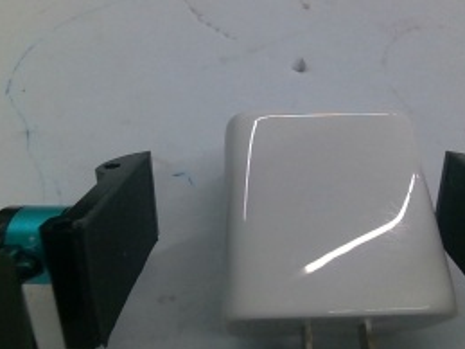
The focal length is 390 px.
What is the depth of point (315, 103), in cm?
13.0
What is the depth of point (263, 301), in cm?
6.8
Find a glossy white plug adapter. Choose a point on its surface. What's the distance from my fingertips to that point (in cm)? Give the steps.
Where the fingertips would meet: at (295, 198), depth: about 11.4 cm
Glossy white plug adapter: at (336, 261), depth: about 7.0 cm
Forward = object depth - fingertip depth = 7.0 - 11.4 = -4.4 cm
Right of the fingertips: about 0.4 cm
Down from the fingertips: about 0.9 cm
Total distance = sqrt(forward^2 + right^2 + down^2) = sqrt((-4.4)^2 + 0.4^2 + 0.9^2) = 4.5 cm
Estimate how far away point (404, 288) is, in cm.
6.8
